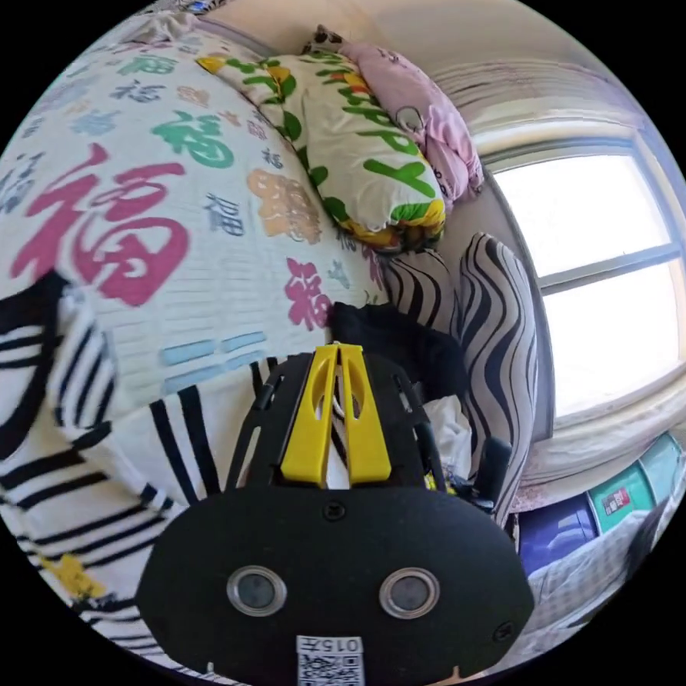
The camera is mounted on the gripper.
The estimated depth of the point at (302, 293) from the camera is 357 mm.
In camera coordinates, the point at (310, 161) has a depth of 443 mm.
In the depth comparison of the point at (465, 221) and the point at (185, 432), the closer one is the point at (185, 432).
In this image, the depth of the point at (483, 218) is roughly 729 mm.
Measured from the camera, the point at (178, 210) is 190 mm away.
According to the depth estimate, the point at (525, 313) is 469 mm from the camera.
